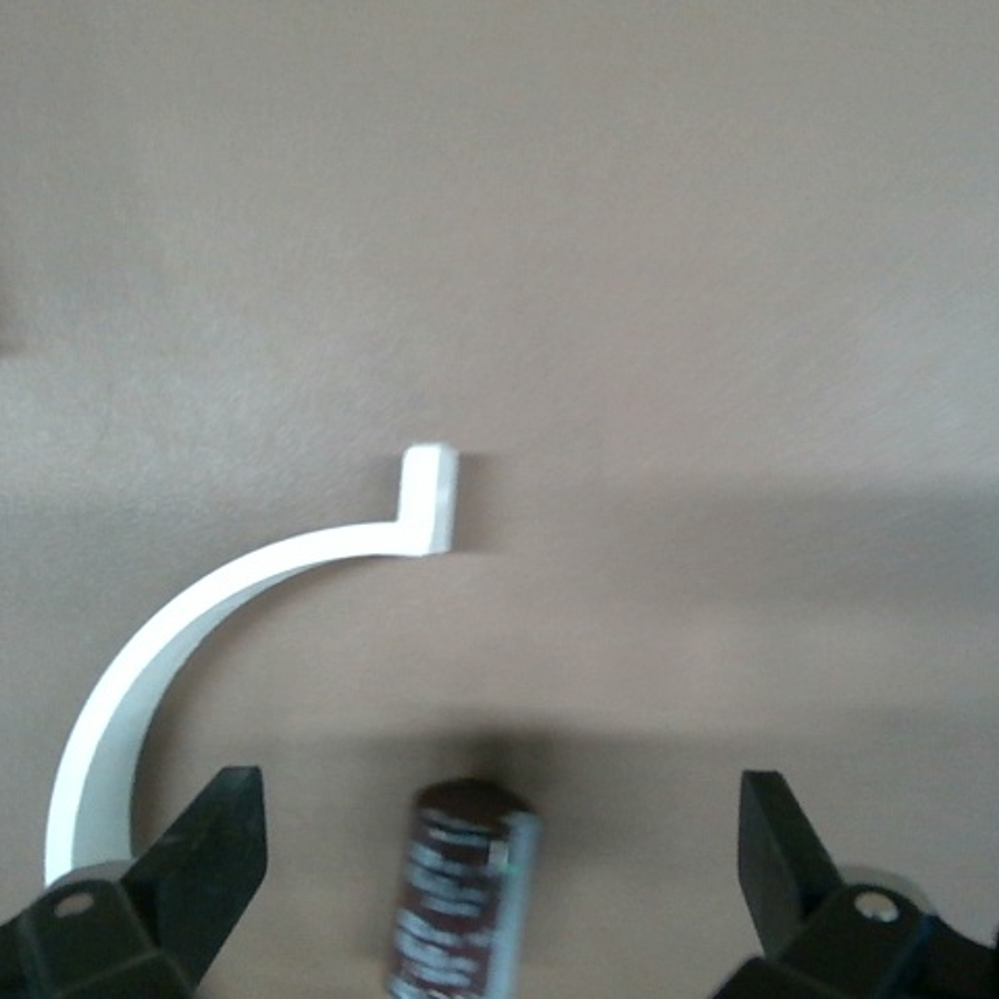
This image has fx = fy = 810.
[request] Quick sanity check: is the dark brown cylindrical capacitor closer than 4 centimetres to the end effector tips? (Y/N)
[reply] Y.
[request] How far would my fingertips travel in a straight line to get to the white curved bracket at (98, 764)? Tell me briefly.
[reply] 10.1 centimetres from the fingertips.
